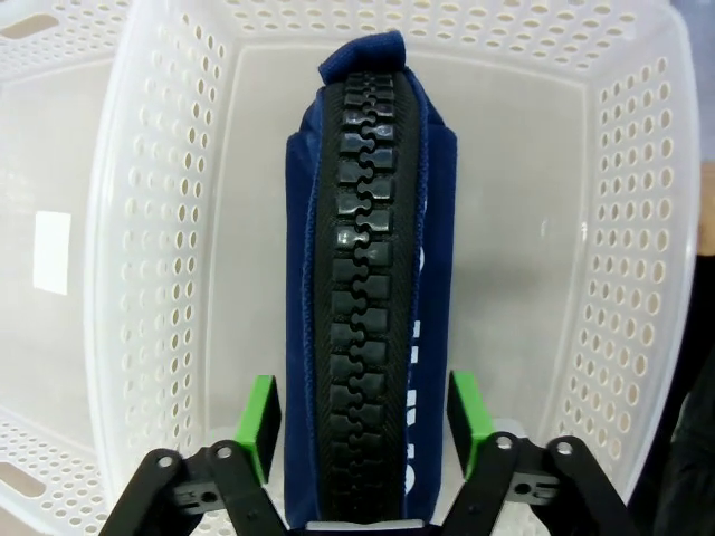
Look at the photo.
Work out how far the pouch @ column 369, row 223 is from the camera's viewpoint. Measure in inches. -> Around 3.7 inches.
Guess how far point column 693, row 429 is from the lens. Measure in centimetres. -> Point column 693, row 429 sits about 21.4 centimetres away.
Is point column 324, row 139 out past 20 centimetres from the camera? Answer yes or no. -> no
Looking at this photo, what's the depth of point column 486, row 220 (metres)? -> 0.182 metres.
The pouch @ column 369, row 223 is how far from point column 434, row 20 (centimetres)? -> It comes to 12.2 centimetres.
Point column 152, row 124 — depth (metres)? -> Roughly 0.138 metres from the viewpoint.
